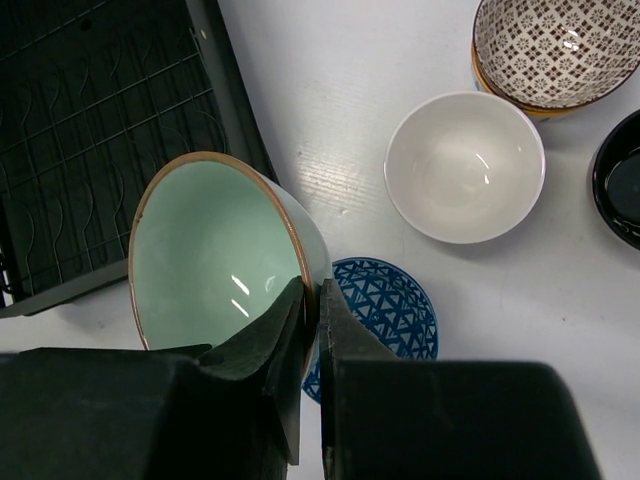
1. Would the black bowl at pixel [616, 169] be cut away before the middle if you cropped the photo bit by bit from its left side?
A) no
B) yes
A
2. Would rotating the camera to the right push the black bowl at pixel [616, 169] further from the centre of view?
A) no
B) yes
A
